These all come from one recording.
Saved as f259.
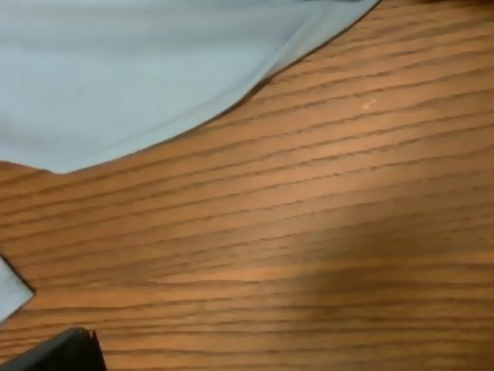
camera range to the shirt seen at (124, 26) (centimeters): 29.4
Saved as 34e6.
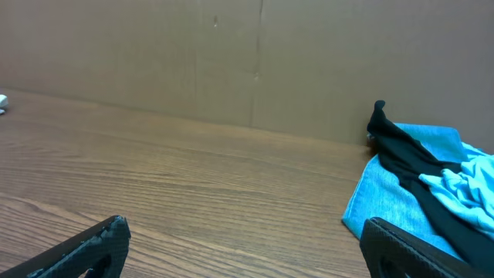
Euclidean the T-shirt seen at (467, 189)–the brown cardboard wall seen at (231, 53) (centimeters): 50.2
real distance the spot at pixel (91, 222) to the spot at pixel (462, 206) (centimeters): 51.7
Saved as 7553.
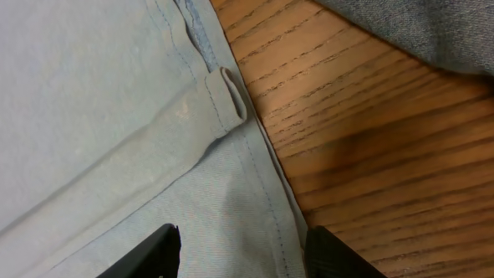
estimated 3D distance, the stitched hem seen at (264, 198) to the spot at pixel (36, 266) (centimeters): 17.9
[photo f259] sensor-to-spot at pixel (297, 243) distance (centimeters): 27.0
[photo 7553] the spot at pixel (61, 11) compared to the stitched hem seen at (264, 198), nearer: stitched hem seen at (264, 198)
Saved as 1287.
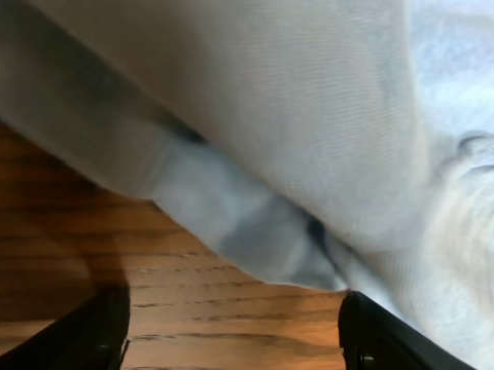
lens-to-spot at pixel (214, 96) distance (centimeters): 8.2
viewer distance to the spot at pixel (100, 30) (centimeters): 7.5
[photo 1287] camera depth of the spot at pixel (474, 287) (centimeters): 14.3
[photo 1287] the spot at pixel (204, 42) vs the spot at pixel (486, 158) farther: spot at pixel (486, 158)
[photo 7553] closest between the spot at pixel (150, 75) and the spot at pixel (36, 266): spot at pixel (150, 75)
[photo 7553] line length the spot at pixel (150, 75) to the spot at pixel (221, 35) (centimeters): 4.6
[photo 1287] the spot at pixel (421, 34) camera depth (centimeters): 10.5
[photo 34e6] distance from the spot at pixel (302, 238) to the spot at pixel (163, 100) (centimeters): 50.2
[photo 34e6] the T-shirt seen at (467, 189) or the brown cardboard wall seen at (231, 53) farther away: brown cardboard wall
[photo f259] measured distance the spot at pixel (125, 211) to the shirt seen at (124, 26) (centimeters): 10.0
